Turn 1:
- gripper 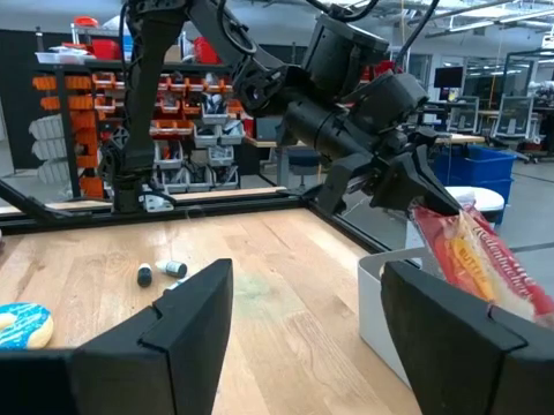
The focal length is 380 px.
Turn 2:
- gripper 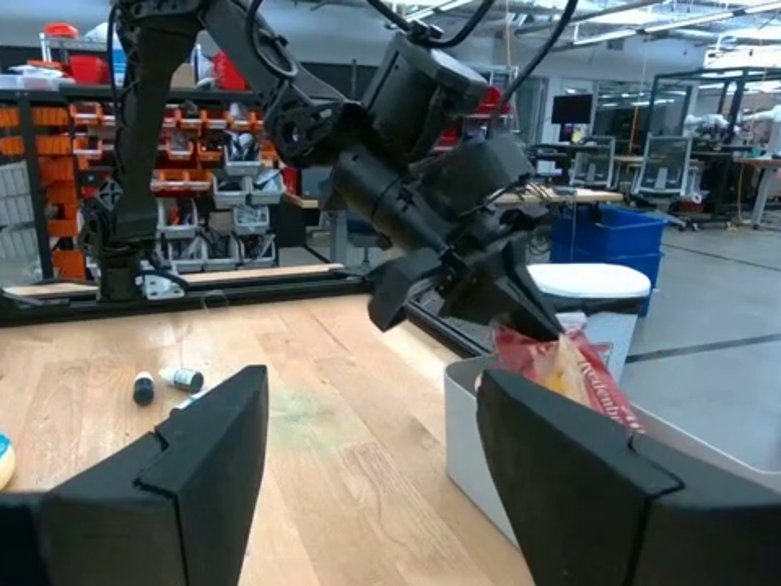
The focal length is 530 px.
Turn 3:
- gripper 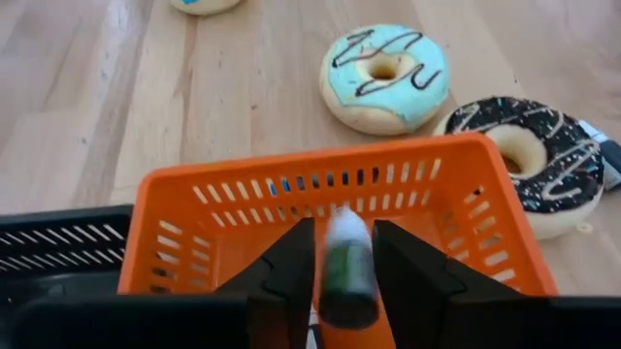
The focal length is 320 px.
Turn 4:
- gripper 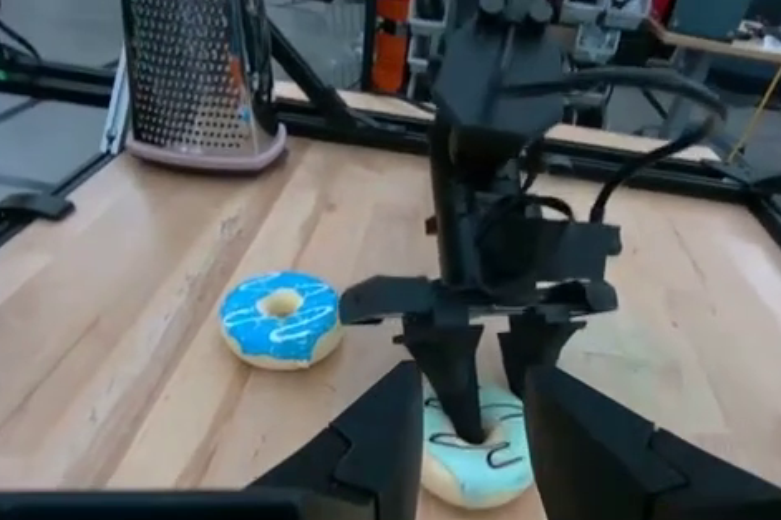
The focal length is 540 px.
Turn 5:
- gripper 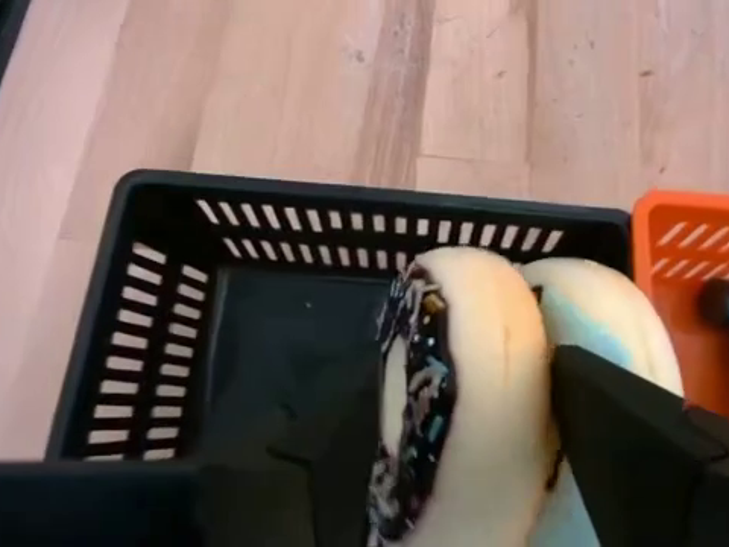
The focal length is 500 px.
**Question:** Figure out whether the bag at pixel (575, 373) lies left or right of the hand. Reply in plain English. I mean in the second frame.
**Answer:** right

